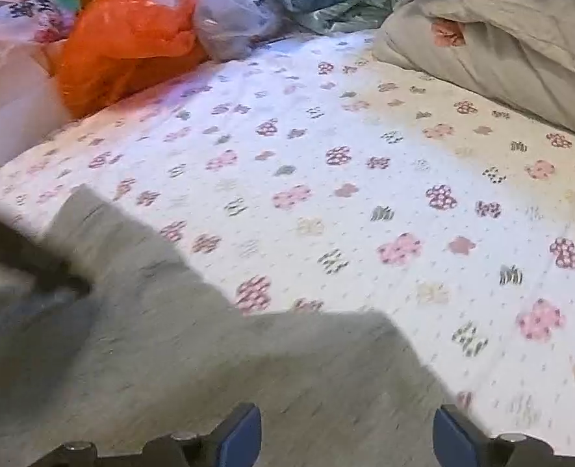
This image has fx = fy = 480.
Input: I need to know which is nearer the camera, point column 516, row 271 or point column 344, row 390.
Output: point column 344, row 390
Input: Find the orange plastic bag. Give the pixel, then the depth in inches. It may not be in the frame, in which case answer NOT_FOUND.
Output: column 123, row 35, 23 inches
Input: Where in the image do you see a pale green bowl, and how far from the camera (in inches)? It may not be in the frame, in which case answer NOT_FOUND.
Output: NOT_FOUND
